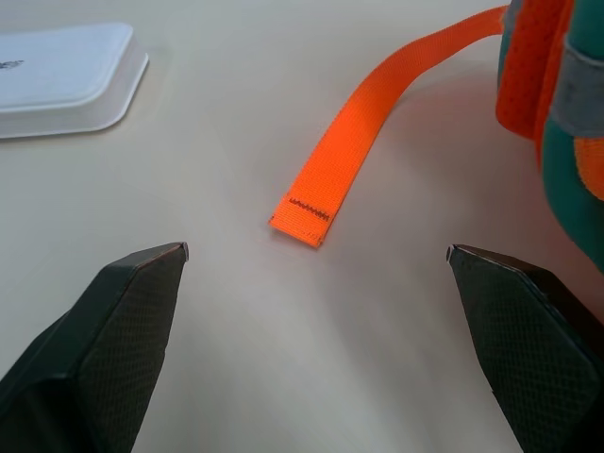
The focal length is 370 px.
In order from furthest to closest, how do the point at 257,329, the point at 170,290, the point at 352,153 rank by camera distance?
the point at 352,153 > the point at 257,329 > the point at 170,290

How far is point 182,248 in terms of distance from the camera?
0.10 metres

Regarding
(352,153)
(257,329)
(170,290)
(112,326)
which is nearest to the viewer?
(112,326)

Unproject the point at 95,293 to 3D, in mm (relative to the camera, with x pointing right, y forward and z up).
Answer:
(-36, 65, -12)

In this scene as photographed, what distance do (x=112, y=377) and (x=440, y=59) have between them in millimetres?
178

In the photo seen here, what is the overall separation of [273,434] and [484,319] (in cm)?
6.5

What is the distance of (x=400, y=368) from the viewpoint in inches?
4.28

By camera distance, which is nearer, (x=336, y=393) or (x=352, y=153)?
(x=336, y=393)

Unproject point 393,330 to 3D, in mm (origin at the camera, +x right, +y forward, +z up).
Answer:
(30, 115, -32)

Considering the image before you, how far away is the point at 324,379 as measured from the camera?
11.1 centimetres

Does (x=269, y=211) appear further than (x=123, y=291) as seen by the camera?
Yes

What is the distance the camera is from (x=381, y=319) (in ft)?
0.39

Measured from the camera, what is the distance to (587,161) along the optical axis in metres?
0.08

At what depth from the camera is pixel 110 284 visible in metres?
0.07

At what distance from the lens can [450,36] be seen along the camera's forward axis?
16.6 cm

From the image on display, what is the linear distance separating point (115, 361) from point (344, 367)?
0.230 feet

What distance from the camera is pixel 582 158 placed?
0.08 meters

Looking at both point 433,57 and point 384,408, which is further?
point 433,57

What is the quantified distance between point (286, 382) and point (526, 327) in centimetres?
6.9

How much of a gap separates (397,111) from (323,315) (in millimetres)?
107

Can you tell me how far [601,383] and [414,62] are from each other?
15.3 centimetres

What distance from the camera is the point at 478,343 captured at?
8.2 cm

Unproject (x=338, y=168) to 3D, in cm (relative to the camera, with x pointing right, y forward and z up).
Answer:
(1.7, 15.3, 2.4)
